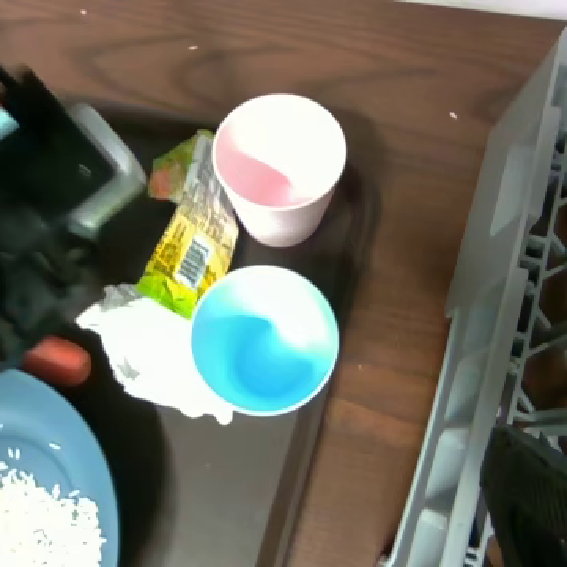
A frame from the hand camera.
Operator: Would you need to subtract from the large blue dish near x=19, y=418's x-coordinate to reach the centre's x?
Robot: no
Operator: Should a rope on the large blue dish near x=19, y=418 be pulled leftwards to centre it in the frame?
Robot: no
